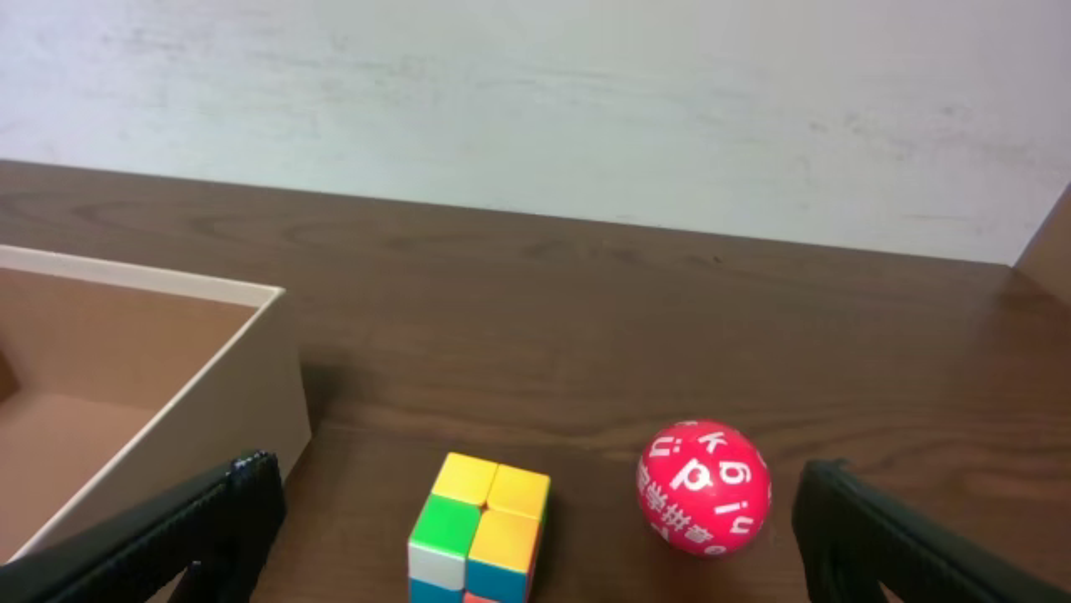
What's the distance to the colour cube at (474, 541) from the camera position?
21.2 cm
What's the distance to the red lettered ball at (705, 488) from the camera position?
24.1 cm
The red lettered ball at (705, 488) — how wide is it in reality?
5.9 cm
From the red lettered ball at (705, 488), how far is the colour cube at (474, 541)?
10.4 cm
